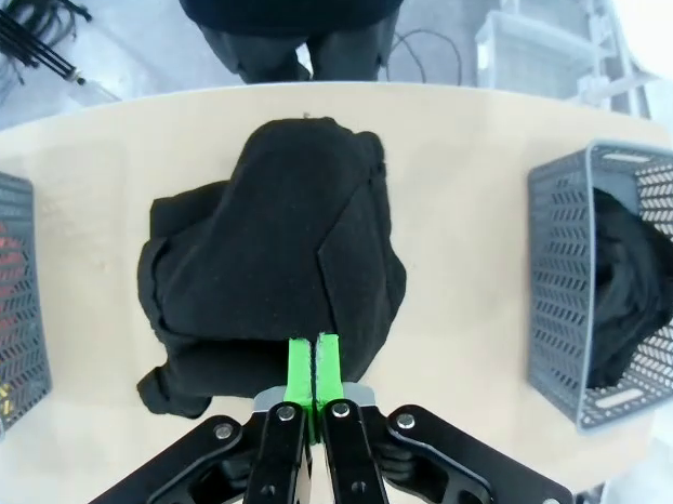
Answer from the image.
The distance between the camera and the surface at 476,321 comes out to 0.435 meters.
The image puts the surface at 543,89 at a depth of 1.302 meters.
The image puts the surface at 564,410 at a depth of 0.354 meters.
The range from the camera to the surface at 199,92 is 0.396 meters.
